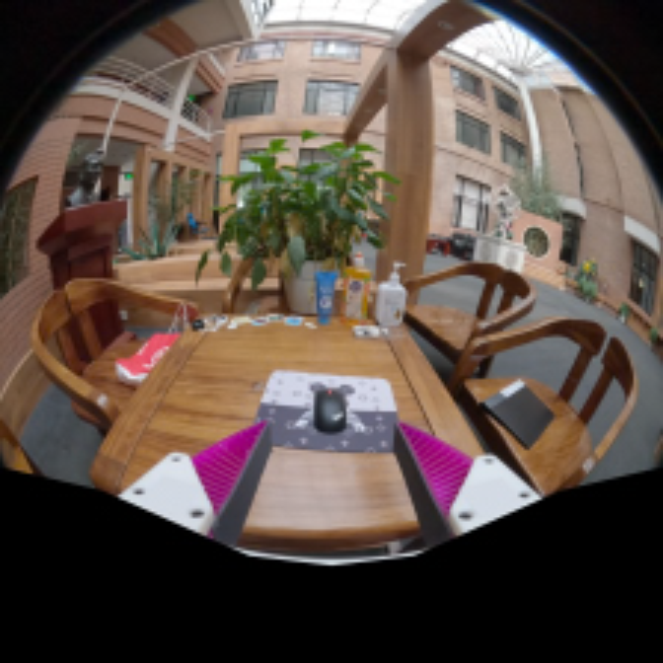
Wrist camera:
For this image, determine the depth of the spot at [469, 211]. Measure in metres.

Approximately 5.60 metres.

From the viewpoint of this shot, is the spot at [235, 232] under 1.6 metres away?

Yes.

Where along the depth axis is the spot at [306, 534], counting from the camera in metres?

Approximately 0.25 metres.

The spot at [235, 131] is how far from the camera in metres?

Approximately 3.63 metres.

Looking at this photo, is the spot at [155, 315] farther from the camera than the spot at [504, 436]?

Yes.

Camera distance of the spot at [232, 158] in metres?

Approximately 3.91 metres.

